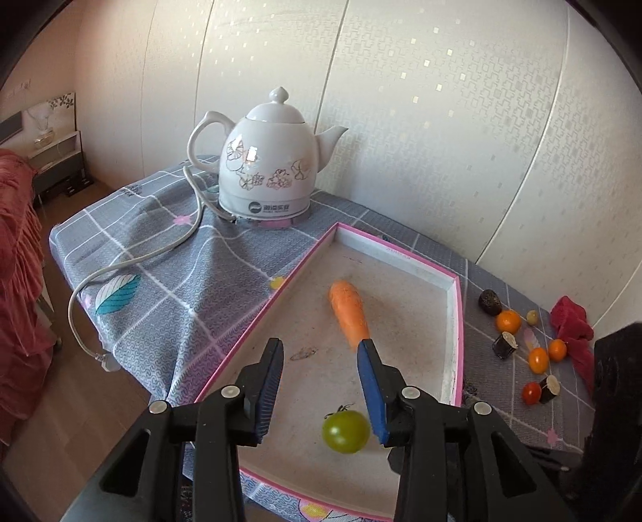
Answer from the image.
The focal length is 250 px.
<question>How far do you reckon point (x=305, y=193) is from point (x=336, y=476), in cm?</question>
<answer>33.5 centimeters</answer>
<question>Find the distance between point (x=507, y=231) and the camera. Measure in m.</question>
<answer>0.345 meters</answer>
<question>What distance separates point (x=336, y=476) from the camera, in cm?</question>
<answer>13.7 centimeters</answer>
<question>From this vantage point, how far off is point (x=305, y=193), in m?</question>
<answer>0.338 meters</answer>
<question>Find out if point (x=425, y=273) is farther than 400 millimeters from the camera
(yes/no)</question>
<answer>no</answer>
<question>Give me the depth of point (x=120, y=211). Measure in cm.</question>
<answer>30.3 centimeters</answer>
